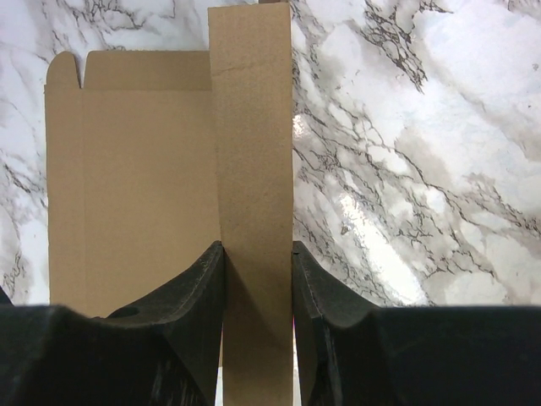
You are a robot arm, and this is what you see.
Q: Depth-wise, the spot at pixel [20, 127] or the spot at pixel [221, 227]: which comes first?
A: the spot at pixel [221, 227]
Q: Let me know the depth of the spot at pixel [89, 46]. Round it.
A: 0.26 m
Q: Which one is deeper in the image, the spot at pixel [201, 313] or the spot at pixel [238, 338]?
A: the spot at pixel [238, 338]
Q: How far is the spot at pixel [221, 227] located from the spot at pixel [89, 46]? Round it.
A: 0.22 m
